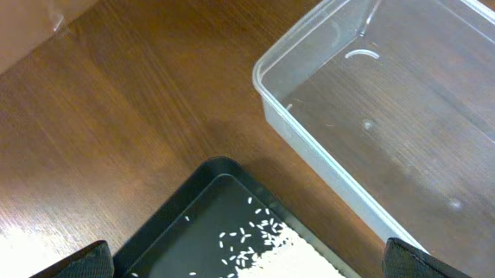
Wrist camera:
Approach-axis distance from fingertips to the shallow black tray at (x=188, y=225), please. [m]
0.160
gripper has to go right for the shallow black tray at (x=188, y=225)?
no
